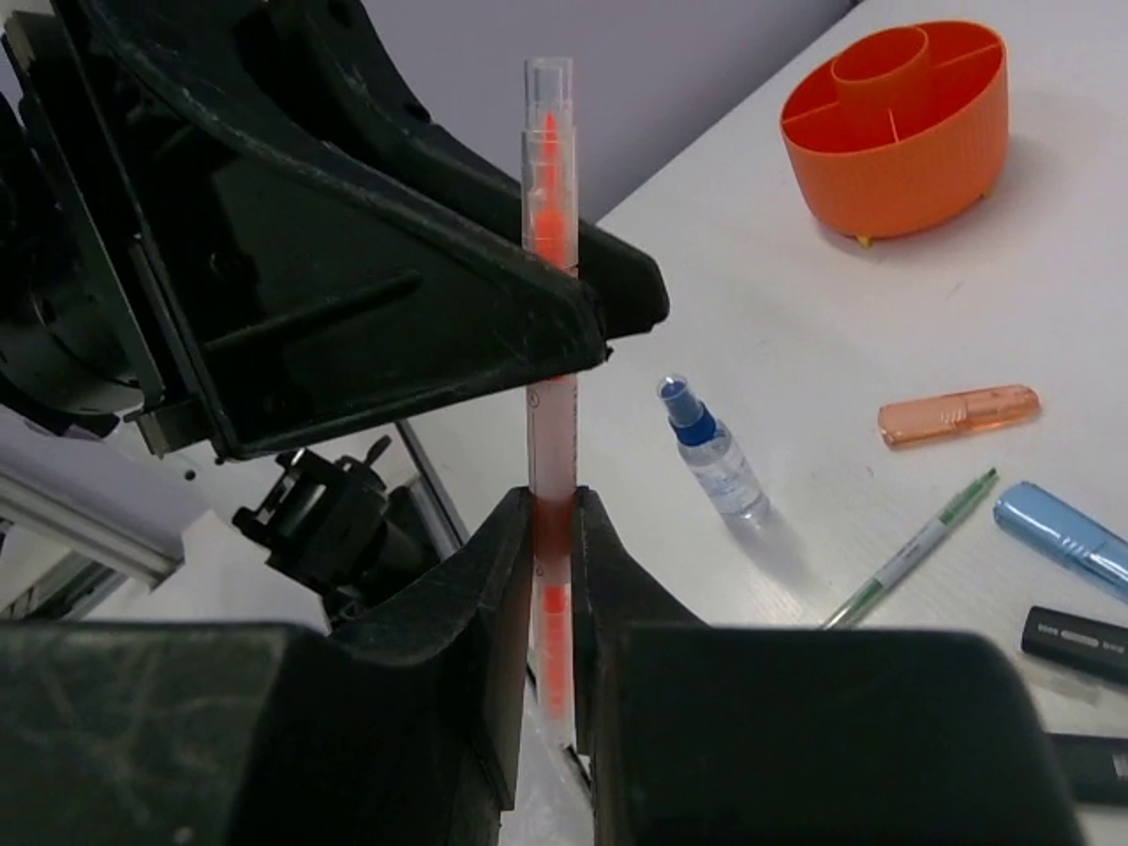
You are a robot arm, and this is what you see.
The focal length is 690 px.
The blue-capped bottle — how wide is it in reality? -> Approximately 3 centimetres.
How far apart, point to point, are the blue-capped bottle at (711, 450) and the green pen at (970, 497)? -> Approximately 15 centimetres.
